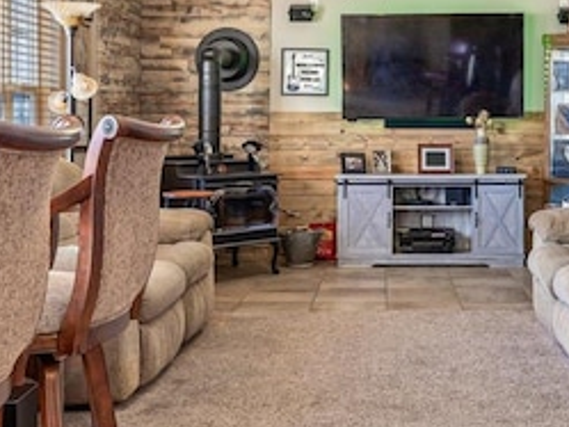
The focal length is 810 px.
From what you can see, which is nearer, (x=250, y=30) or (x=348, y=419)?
(x=348, y=419)

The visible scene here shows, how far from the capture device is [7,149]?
4.44ft

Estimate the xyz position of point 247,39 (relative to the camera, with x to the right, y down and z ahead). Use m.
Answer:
(-0.32, -1.56, 7.19)

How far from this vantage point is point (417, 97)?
23.1ft

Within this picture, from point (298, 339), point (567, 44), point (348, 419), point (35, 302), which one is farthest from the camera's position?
point (567, 44)

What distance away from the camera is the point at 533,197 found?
7048 mm

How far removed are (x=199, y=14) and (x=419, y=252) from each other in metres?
2.85

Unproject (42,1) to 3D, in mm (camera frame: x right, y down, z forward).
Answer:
(-1546, -1380, 5311)

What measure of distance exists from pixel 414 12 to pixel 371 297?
9.42ft

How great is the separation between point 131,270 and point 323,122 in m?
5.31

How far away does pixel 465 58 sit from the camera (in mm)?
6948

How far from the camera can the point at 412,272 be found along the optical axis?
21.2 feet

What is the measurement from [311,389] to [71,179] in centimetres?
158

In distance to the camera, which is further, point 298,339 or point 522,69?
point 522,69

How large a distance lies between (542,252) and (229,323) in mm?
1851

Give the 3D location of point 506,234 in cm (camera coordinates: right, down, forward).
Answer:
(187, 17, 669)

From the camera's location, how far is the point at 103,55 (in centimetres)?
633

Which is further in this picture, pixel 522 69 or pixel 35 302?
pixel 522 69

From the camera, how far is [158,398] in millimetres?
3572

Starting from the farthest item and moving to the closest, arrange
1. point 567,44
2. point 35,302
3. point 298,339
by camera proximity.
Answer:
point 567,44
point 298,339
point 35,302

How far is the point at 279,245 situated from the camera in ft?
23.0

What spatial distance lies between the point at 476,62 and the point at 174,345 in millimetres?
4164

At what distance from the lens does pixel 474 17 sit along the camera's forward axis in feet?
22.6
